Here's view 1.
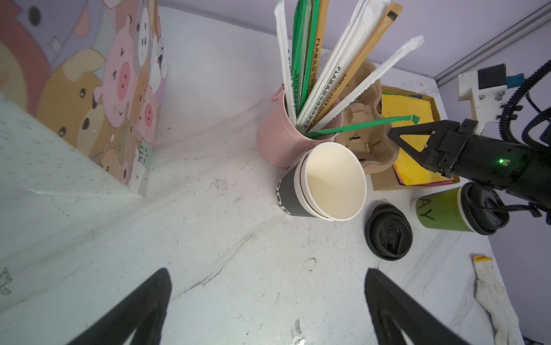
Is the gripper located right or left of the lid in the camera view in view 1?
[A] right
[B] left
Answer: [B]
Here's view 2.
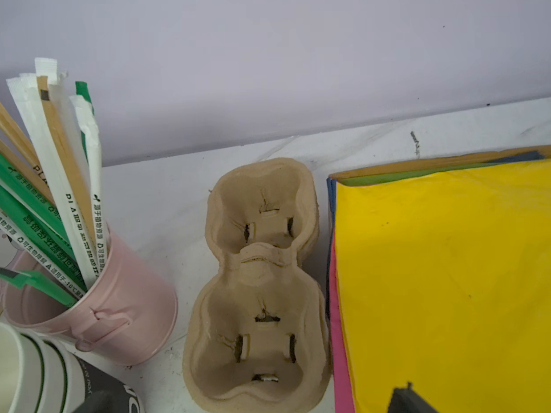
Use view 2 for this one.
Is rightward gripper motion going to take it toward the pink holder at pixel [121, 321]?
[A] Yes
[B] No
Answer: [B]
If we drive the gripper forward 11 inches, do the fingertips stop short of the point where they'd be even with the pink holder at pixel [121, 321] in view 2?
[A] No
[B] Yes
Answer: [A]
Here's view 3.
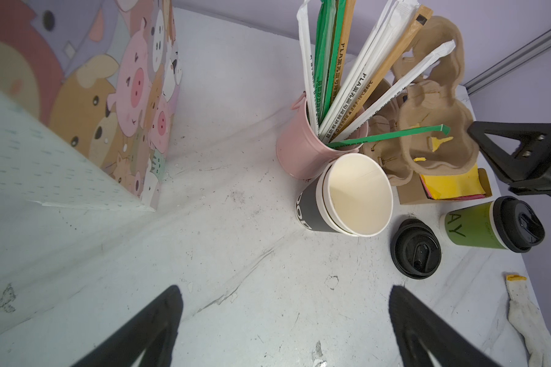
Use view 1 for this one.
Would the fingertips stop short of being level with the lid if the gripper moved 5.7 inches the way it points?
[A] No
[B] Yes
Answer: [B]
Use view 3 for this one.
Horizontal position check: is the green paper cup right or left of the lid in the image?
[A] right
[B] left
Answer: [A]
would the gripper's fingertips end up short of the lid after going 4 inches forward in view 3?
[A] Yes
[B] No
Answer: [A]
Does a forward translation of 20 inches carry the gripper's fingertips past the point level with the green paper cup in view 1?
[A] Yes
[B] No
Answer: [A]
